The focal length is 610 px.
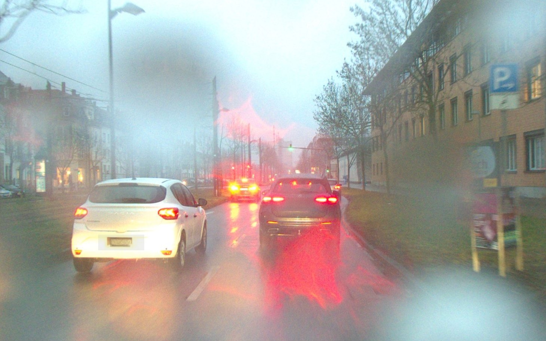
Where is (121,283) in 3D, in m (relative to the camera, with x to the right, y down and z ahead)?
(-2.18, 1.56, 8.85)

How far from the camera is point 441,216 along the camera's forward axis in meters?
19.9

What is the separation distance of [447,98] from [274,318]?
584 centimetres

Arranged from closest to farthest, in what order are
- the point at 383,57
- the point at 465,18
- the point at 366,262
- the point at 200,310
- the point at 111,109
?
the point at 200,310, the point at 465,18, the point at 366,262, the point at 111,109, the point at 383,57

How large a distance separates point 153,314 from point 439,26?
19.0 feet

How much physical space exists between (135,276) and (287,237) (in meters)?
4.59

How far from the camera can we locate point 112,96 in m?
18.0

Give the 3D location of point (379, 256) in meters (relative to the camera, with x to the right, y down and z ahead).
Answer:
(2.11, 1.62, 11.87)

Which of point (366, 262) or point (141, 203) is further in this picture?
point (366, 262)

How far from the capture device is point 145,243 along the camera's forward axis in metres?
8.96

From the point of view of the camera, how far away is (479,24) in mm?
8682

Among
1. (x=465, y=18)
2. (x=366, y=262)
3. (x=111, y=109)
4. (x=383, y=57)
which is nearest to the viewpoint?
(x=465, y=18)

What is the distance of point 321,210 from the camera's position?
42.3ft

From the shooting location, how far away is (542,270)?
8591 millimetres

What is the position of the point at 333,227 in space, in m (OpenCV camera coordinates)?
(1.28, 1.16, 12.80)

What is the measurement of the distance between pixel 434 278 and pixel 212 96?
3061 centimetres

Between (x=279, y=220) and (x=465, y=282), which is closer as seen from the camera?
(x=465, y=282)

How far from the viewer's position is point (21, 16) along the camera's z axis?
12146mm

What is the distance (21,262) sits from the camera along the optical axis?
33.4ft

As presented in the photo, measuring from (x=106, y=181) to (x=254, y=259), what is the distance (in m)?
4.28

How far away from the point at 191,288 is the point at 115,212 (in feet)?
5.02

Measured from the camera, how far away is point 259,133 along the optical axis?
12.9 meters

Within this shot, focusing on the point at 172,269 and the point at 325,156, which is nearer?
the point at 172,269
